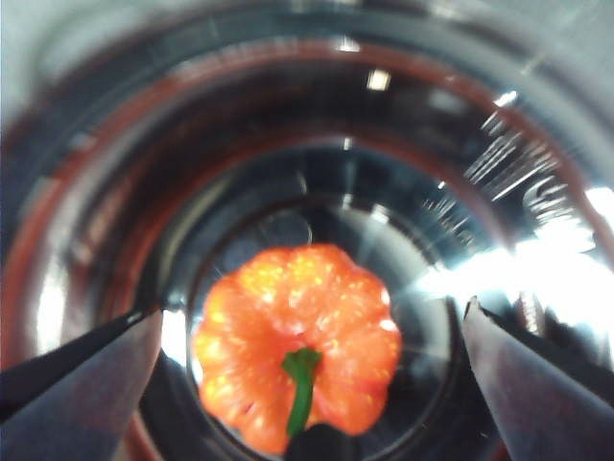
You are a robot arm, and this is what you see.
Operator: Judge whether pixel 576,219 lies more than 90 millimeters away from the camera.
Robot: Yes
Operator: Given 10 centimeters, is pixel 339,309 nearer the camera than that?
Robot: No
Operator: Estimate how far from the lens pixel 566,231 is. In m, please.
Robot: Its depth is about 0.165 meters.
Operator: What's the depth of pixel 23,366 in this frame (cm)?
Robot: Looks like 8.8 centimeters.
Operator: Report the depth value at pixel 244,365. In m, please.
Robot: 0.154 meters or so.
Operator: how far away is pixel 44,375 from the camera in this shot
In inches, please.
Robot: Its depth is about 3.3 inches.
